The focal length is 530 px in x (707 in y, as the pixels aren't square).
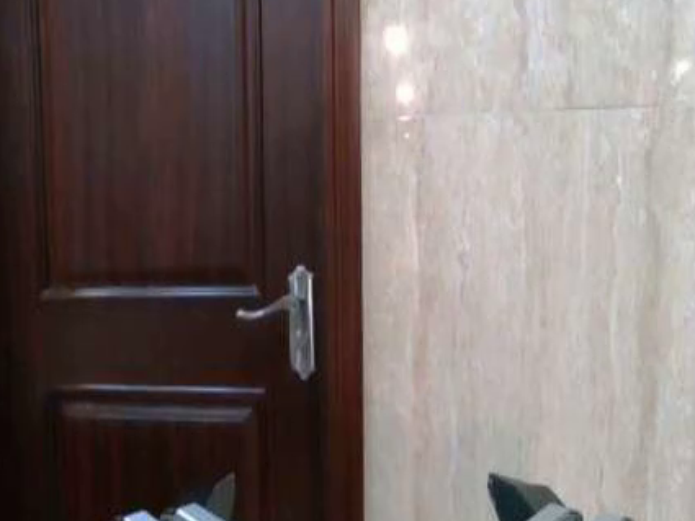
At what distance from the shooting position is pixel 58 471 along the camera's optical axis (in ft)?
3.22

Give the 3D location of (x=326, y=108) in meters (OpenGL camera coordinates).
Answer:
(-0.031, 0.168, -0.810)

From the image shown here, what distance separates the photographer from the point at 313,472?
0.91 meters

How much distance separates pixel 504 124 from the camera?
792 millimetres

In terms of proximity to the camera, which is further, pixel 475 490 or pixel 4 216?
pixel 4 216

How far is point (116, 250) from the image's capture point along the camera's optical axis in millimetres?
970

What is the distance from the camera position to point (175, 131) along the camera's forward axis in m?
0.96

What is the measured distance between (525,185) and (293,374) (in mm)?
441

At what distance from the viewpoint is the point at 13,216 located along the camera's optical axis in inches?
39.21

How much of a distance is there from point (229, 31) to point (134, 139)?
0.737ft

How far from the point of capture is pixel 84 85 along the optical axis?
983mm

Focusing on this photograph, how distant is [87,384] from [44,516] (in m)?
0.22

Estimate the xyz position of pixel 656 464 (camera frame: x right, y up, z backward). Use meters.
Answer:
(0.445, -0.221, -0.758)

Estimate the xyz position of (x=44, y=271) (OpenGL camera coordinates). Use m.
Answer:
(-0.567, -0.017, -0.989)

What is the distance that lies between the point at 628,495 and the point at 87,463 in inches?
36.31

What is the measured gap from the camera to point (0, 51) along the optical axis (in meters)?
1.00

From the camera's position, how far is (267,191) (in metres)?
0.93

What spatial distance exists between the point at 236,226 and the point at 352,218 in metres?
0.25

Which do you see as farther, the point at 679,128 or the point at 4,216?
the point at 4,216

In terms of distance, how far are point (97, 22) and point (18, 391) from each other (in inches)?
21.23
